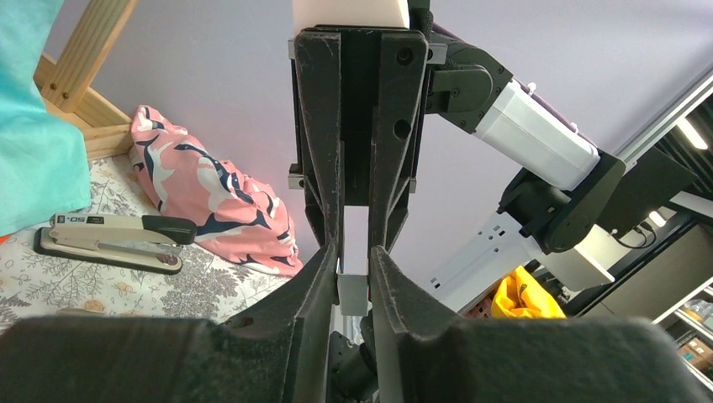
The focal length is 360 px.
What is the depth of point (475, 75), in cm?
26.6
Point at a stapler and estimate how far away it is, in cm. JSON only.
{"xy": [132, 243], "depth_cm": 43.4}
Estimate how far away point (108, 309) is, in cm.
37.1
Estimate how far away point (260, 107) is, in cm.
69.4
